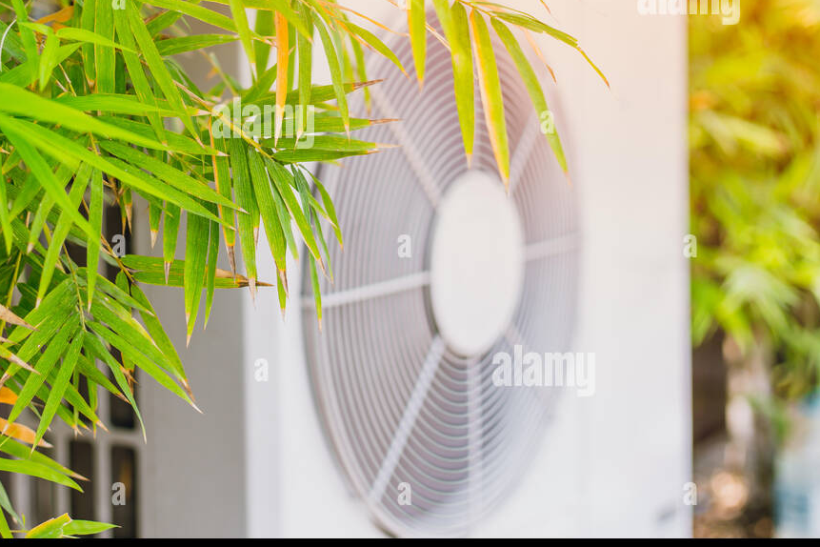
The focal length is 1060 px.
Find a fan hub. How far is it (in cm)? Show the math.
Location: (476, 263)
Opposite edges: (471, 354), (478, 171)
Apparent span = sqrt((478 - 471)**2 + (354 - 171)**2) = 183 px
Physical span ~ 15.9 cm
Distance = focal length * physical span / apparent span = 1060 * 15.9 / 183 = 92.1 cm
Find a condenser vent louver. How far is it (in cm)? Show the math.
Location: (440, 302)
Opposite edges: (422, 533), (432, 20)
Apparent span = sqrt((432 - 422)**2 + (533 - 20)**2) = 513 px
Physical span ~ 43.9 cm
Distance = focal length * physical span / apparent span = 1060 * 43.9 / 513 = 90.7 cm
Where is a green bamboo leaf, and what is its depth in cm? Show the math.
Location: (490, 91)
Opposite edges: (474, 9), (507, 186)
Apparent span = sqrt((507 - 474)**2 + (186 - 9)**2) = 180 px
Physical span ~ 10.0 cm
Distance = focal length * physical span / apparent span = 1060 * 10.0 / 180 = 58.9 cm
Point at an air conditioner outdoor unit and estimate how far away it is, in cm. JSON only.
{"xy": [465, 293], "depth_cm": 90.7}
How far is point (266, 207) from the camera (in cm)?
62.6
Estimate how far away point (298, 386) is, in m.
0.837
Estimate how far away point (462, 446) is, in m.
0.927
